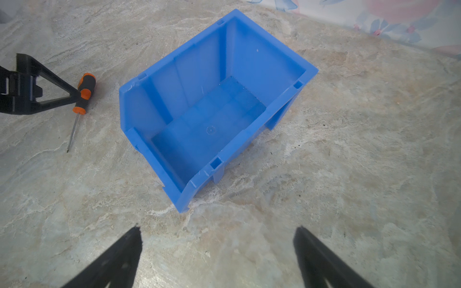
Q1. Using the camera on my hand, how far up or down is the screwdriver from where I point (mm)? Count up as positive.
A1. 43

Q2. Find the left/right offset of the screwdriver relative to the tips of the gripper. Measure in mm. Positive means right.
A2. -254

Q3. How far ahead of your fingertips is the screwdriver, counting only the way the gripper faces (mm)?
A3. 274

